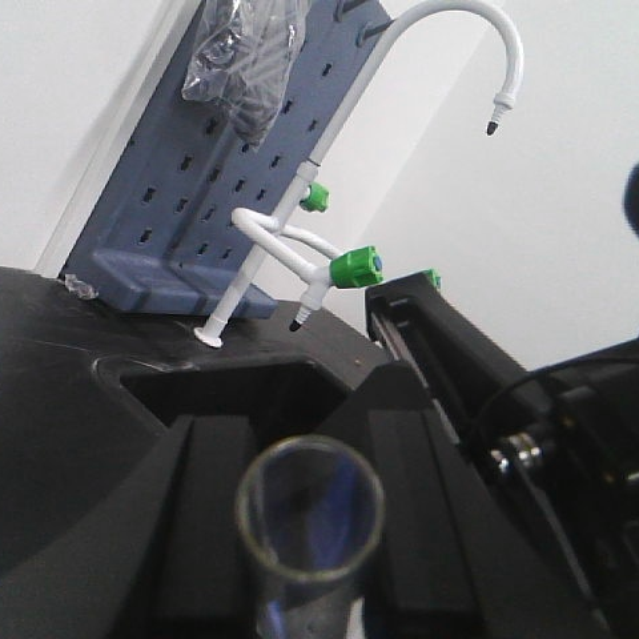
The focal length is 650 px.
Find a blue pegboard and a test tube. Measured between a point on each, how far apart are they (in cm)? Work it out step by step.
Blue pegboard: pixel (160, 249), depth ≈ 90.1 cm
Test tube: pixel (309, 495), depth ≈ 9.0 cm
Difference across the image ≈ 21.7 cm
Depth difference = 90.1 - 9.0 = 81.1 cm
Straight-line distance = sqrt(difference across the image^2 + depth difference^2) = sqrt(21.7^2 + 81.1^2) = 84.0 cm
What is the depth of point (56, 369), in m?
0.605
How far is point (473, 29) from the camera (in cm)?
140.2
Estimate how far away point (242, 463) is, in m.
0.101
